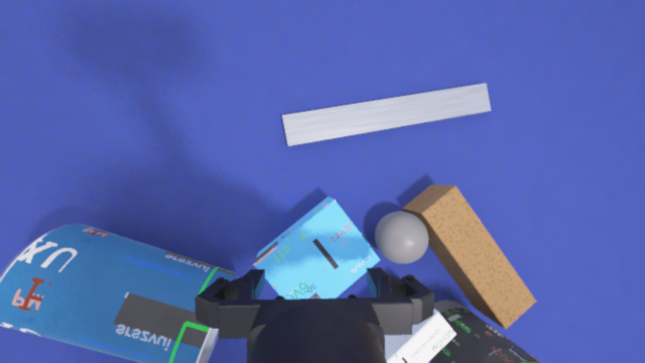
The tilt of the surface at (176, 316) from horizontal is 24°.
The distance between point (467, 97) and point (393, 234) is 0.15 metres.
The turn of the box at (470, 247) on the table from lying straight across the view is 53°.
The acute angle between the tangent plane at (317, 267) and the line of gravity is 90°.
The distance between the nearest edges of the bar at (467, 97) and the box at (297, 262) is 0.05 metres.
